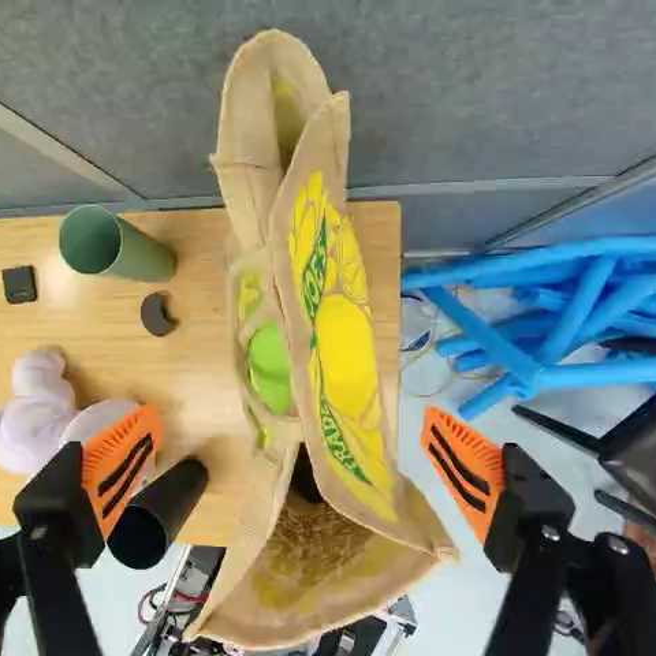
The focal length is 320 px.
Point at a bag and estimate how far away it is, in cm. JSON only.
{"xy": [309, 567], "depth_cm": 33.0}
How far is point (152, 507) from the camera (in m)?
0.424
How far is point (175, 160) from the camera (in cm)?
47.6
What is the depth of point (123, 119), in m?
0.377
